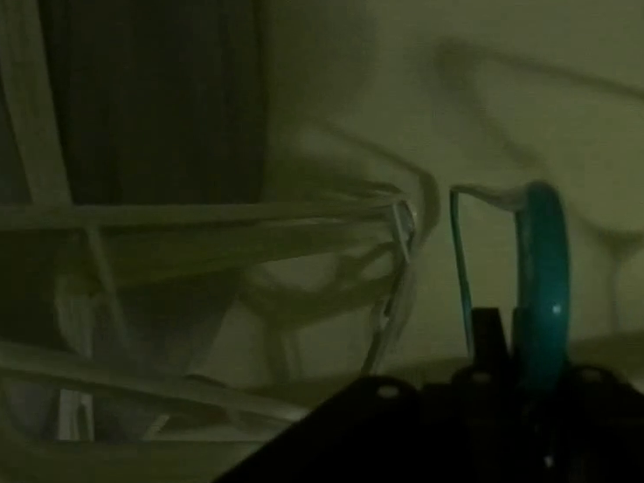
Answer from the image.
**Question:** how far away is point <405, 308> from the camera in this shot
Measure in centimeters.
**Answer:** Roughly 57.9 cm.

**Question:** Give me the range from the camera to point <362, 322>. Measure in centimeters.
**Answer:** Roughly 60.1 cm.

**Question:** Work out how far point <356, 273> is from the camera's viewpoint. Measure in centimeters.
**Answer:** Roughly 59.4 cm.

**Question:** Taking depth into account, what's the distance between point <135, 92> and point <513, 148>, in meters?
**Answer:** Roughly 0.300 m.

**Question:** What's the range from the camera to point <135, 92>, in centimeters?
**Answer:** Roughly 44.5 cm.

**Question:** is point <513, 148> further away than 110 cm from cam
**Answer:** No.

